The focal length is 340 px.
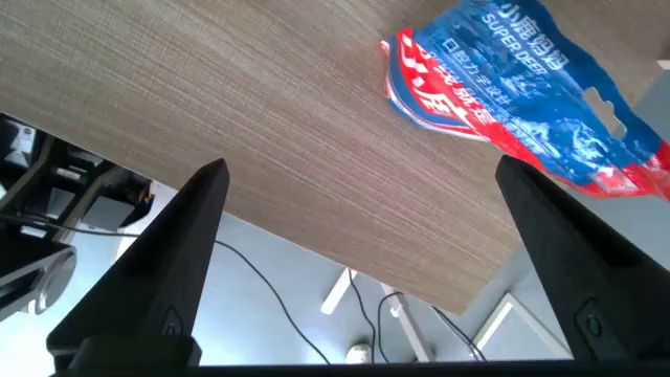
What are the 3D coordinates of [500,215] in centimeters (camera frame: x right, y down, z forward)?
(18.8, 3.3, 38.5)

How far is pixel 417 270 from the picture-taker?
37.8 cm

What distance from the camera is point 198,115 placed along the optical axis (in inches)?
11.06

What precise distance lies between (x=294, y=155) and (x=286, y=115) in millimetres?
37

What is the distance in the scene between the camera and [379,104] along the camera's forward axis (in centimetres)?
30.6

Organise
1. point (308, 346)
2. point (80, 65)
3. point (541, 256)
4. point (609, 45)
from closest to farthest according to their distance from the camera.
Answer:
point (541, 256), point (80, 65), point (609, 45), point (308, 346)

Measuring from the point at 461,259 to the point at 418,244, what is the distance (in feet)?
0.210

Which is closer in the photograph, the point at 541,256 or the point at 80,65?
the point at 541,256

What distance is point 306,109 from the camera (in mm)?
296

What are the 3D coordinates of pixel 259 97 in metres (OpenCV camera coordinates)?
(-0.063, -0.074, 0.285)

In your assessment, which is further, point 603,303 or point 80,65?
point 80,65

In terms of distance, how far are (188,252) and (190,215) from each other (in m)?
0.011

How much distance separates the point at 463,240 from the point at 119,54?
36.7 centimetres

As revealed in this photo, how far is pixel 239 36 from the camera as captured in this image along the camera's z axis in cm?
26.5

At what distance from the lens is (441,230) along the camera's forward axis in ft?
1.205

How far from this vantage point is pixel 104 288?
7.0 cm

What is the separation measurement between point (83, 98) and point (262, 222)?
175 mm

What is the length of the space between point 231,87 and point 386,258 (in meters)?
0.226

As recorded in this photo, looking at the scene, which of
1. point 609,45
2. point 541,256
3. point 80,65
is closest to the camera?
point 541,256

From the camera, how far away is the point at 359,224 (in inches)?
13.48

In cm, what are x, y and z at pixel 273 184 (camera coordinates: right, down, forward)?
(-5.6, -0.1, 31.6)

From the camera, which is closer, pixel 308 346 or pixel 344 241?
pixel 344 241

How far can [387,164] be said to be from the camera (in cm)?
32.8
